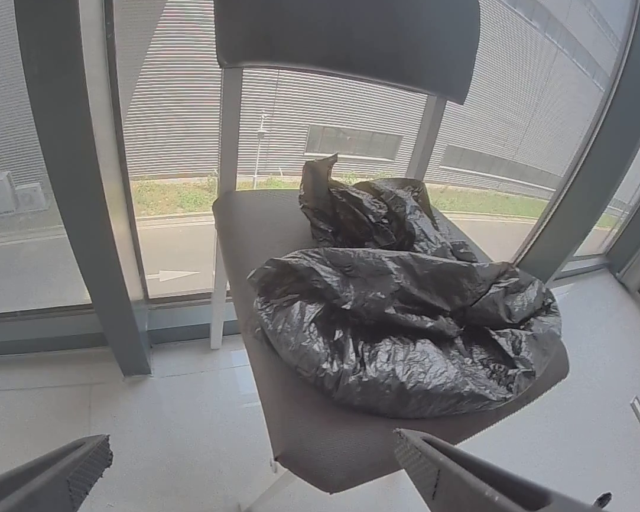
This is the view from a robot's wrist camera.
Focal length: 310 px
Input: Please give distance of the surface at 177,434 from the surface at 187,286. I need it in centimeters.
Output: Approximately 33.5 cm
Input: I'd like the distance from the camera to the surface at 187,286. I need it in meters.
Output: Approximately 0.666 m
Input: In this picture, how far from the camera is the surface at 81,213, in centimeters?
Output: Approximately 29.7 cm
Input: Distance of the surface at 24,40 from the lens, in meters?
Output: Approximately 0.168 m
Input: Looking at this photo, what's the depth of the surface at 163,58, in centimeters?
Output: Approximately 37.5 cm
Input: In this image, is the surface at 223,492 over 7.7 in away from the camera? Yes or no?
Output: Yes
